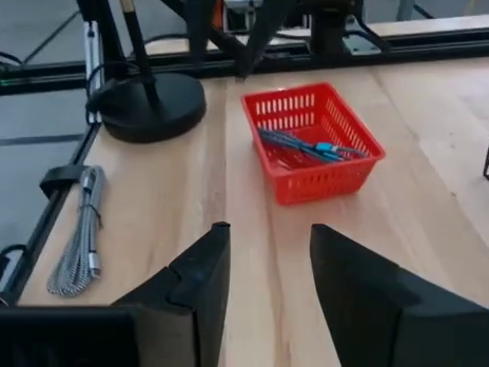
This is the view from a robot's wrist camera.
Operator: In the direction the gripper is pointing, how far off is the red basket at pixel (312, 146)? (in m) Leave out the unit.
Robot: 0.277
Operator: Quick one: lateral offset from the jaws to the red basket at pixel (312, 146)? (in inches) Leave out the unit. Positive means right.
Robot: +2.9
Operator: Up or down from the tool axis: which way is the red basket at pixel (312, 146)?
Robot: down
